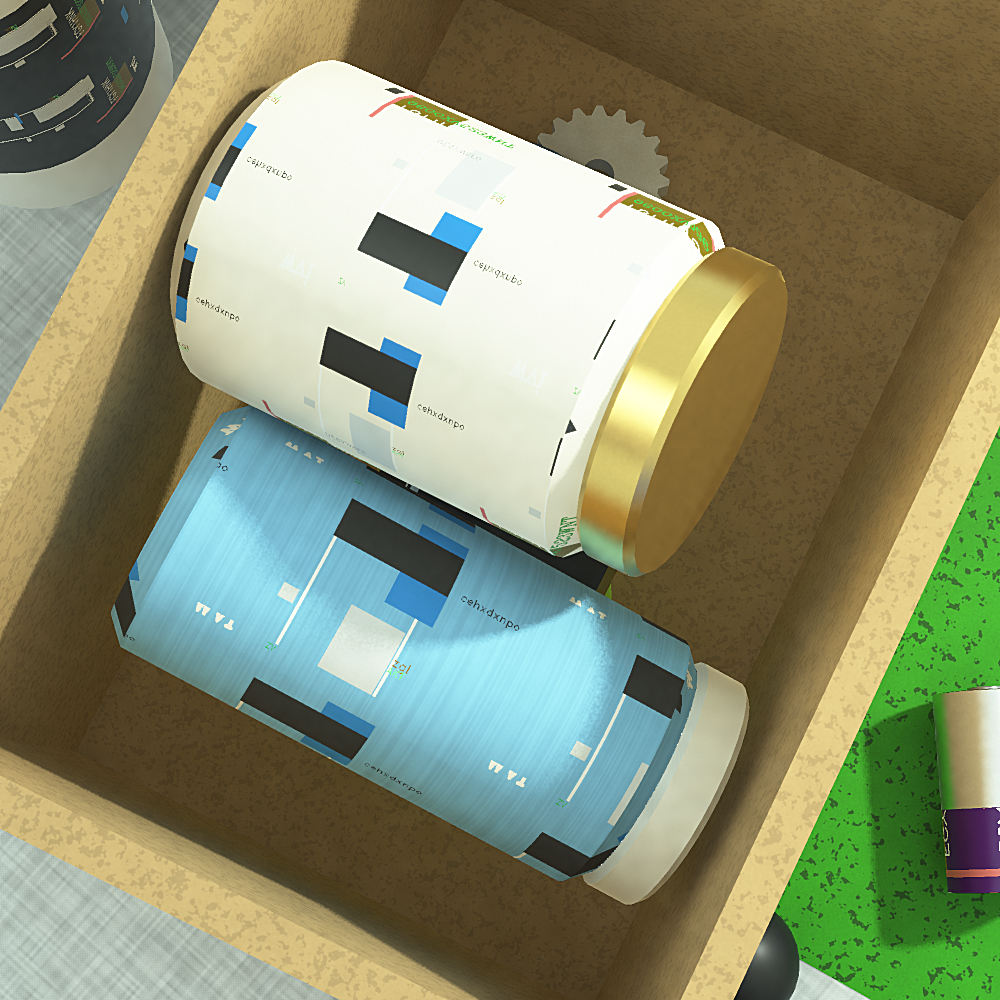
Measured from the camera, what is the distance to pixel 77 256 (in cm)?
71.7

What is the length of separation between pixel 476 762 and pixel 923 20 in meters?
0.235

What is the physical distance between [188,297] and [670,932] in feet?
0.655

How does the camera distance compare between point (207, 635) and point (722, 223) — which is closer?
point (207, 635)

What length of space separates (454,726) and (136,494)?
0.443 ft

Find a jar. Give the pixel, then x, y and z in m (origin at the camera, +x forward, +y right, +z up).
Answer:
(432, 658), at (0.516, -0.016, -0.037)

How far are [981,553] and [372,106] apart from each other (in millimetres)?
290

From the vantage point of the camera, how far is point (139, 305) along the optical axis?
0.515m

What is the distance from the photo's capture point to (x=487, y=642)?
51.9 cm

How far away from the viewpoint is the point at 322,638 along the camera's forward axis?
1.688 feet

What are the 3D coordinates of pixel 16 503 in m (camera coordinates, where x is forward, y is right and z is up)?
(0.493, -0.109, -0.001)

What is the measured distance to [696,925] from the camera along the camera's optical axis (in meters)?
0.505

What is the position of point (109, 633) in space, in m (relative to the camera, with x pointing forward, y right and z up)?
(0.656, -0.117, -0.040)

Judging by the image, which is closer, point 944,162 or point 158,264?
point 158,264

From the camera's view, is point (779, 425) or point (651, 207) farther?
point (779, 425)

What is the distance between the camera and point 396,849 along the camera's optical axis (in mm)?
686

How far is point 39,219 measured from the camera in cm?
71.9

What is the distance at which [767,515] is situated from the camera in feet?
2.303
